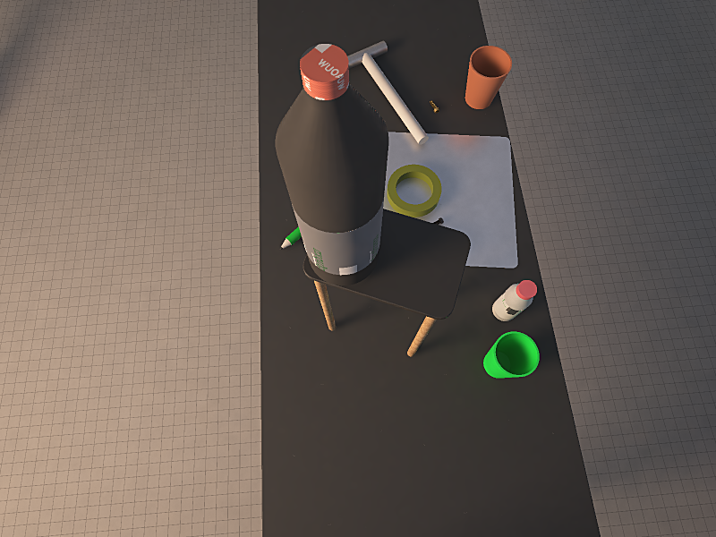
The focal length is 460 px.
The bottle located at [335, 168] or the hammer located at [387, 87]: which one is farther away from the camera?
the hammer
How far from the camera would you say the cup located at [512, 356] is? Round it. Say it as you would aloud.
eighty-two centimetres
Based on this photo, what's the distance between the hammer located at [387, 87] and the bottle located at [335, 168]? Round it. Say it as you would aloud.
seventy-seven centimetres
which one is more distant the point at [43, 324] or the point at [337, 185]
the point at [43, 324]
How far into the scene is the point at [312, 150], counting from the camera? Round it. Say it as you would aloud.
thirty-two centimetres
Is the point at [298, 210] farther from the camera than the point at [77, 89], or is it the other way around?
the point at [77, 89]
